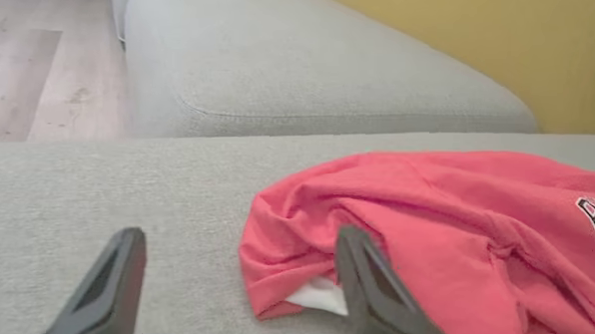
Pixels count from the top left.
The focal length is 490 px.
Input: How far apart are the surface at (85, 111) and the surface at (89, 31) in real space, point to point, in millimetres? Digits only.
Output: 963
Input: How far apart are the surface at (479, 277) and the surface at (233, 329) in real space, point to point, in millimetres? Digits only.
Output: 107
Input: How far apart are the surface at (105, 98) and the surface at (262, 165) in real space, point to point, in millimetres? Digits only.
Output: 1245
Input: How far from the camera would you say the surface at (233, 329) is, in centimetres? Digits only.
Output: 21.3
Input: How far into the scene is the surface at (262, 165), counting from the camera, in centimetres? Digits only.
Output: 36.8
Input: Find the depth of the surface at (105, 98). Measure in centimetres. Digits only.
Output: 145.8
